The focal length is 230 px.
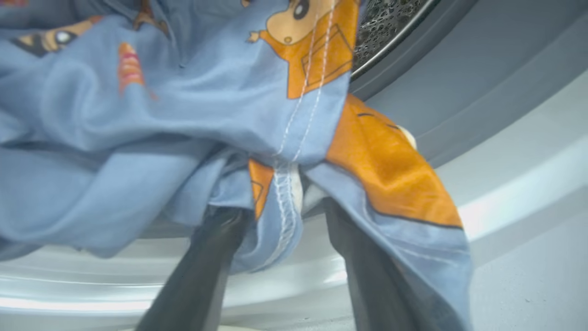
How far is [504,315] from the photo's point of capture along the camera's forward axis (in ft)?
1.41

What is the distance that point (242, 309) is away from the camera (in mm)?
170

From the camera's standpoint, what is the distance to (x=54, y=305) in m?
0.12

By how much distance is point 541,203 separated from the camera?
0.11 meters

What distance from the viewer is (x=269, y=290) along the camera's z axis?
15.4cm

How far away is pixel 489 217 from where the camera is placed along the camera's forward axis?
0.358ft

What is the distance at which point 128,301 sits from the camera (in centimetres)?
13.9
